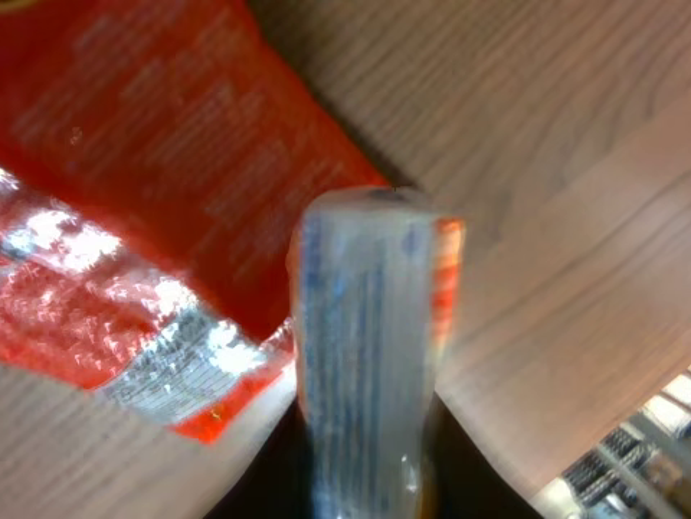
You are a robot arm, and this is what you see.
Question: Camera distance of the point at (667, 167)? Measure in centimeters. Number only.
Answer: 22.4

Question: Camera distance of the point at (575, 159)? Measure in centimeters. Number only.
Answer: 19.5

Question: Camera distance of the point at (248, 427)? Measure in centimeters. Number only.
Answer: 19.2

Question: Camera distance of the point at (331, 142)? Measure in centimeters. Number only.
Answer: 13.1

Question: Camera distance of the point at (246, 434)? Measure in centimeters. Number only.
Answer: 19.4

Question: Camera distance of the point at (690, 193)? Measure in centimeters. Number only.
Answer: 24.2

